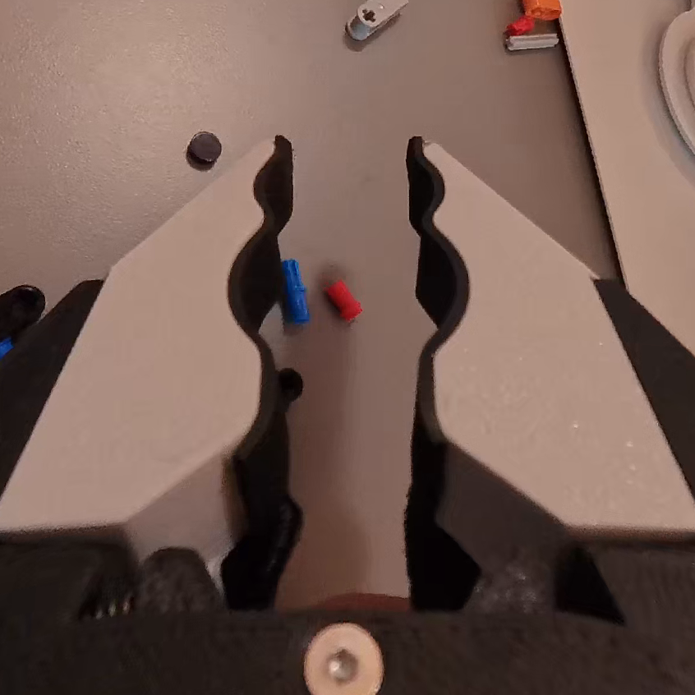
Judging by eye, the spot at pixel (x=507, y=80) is 21.1 cm from the camera.
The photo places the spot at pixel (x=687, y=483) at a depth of 7.1 cm.
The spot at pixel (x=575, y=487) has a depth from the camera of 7.1 cm.
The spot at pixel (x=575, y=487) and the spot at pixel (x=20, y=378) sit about 6.3 cm from each other.
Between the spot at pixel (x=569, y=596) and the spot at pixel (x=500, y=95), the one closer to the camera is the spot at pixel (x=569, y=596).
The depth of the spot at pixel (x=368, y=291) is 17.7 cm.
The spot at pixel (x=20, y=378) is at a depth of 8.1 cm.
